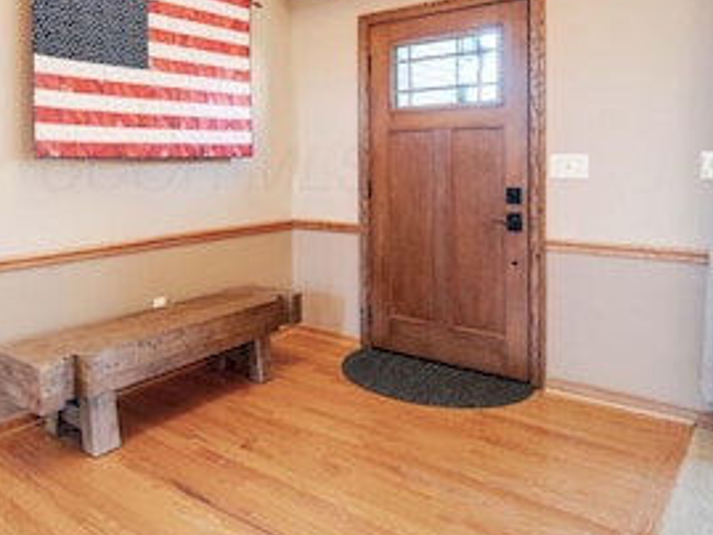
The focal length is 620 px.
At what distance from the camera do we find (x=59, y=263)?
268cm

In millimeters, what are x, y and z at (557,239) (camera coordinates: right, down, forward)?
(959, -183, 3541)

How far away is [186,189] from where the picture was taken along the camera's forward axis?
11.1 ft

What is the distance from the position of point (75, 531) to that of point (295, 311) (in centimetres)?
194

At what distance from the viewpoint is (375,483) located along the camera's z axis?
257 centimetres

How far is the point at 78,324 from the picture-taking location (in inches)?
111

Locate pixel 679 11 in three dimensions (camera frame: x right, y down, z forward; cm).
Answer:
(142, -121, 314)

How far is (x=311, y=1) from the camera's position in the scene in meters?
4.01

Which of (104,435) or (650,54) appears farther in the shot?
(650,54)

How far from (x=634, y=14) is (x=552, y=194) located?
94cm

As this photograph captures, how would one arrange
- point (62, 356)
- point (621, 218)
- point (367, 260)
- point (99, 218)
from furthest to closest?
point (367, 260) → point (621, 218) → point (99, 218) → point (62, 356)

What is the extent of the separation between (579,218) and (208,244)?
196 centimetres

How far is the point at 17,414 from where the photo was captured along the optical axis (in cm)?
260

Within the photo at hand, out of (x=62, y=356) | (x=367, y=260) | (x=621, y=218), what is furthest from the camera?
(x=367, y=260)

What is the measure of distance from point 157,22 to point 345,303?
2174 millimetres

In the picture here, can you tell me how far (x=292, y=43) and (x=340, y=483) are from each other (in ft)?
9.30

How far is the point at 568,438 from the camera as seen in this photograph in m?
3.13

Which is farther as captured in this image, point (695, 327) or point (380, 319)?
point (380, 319)

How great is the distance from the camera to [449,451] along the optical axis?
9.49 ft

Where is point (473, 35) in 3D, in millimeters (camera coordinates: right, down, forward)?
(614, -1322, 3580)

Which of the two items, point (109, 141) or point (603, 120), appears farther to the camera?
point (603, 120)

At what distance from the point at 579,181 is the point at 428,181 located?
0.78m

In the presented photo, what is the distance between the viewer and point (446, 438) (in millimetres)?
3016
